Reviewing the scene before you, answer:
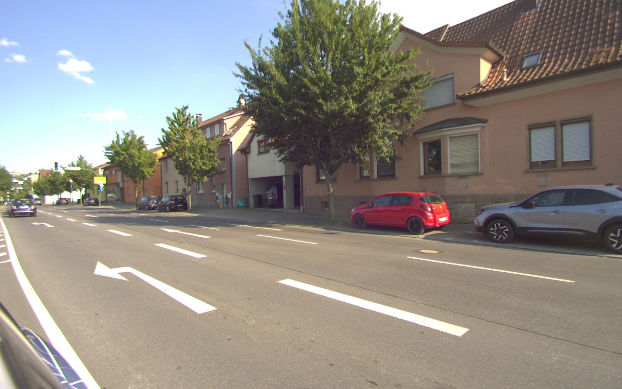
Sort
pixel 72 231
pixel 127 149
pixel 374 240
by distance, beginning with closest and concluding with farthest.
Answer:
pixel 374 240, pixel 72 231, pixel 127 149

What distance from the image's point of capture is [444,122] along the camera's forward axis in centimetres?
1382

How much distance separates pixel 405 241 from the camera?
10.5 m

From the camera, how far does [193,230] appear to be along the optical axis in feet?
49.2

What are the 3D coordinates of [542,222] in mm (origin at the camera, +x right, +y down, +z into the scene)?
(6155, 726, 8420)

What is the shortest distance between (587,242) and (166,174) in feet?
133

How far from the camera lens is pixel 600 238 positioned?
24.9 feet

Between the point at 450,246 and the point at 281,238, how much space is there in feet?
18.3

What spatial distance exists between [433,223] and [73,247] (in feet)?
38.6

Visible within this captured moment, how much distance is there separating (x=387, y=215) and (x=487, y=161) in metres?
4.49

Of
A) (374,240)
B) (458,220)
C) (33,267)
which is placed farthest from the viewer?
(458,220)

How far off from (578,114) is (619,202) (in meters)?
4.37

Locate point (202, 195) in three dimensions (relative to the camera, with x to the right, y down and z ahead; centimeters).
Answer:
(-1077, 25, 3353)

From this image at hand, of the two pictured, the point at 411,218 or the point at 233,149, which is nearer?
the point at 411,218

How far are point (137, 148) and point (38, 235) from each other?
2559 centimetres

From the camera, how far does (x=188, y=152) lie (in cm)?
2568

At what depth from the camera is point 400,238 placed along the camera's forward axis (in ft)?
36.7

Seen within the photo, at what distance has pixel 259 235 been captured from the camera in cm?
1281

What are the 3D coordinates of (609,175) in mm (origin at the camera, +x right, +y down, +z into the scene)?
(9308, -543, 9931)

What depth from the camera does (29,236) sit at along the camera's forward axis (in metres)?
13.7

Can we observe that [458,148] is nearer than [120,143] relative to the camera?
Yes

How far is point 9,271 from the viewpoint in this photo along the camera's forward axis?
22.2 feet

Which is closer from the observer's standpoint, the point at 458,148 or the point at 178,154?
the point at 458,148
